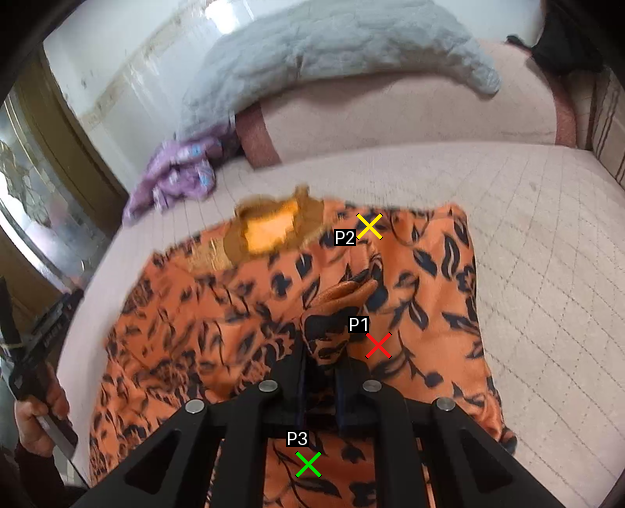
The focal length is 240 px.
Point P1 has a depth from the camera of 14 cm.
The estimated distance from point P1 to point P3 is 9 cm.
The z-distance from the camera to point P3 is 11 cm.
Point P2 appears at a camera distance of 18 cm.
